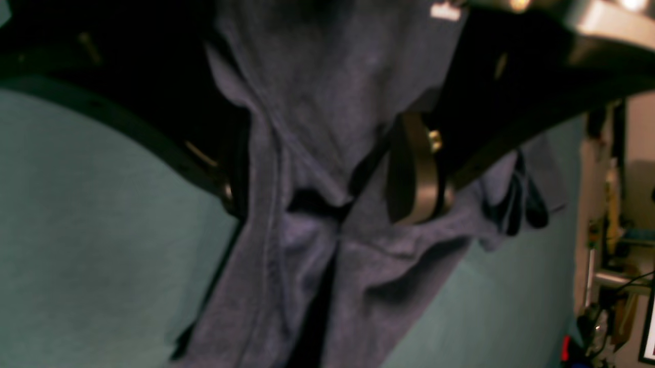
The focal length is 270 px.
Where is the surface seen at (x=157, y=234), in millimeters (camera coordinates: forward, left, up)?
(91, 56, -16)

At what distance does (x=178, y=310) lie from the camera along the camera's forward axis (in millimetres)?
93

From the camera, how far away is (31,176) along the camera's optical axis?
2.82 inches

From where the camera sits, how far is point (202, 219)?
0.325 ft

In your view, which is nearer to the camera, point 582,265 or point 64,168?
point 64,168

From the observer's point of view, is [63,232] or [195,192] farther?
[195,192]

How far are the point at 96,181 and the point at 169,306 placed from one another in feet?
0.149

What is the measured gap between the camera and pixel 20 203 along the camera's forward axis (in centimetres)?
7.0

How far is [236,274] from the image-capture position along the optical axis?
104mm

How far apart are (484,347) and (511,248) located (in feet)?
0.375

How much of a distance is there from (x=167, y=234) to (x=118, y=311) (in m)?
0.025

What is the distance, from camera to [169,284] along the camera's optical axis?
0.092 meters

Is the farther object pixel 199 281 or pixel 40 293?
pixel 199 281

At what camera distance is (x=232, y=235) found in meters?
0.103

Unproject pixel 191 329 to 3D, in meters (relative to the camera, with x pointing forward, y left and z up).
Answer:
(0.096, 0.047, -0.050)

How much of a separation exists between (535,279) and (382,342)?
35.9cm

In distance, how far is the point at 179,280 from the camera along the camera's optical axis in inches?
3.70

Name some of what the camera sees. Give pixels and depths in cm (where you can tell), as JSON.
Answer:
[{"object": "teal cloth", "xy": [96, 229], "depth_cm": 8.1}, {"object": "T-shirt", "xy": [327, 92]}]
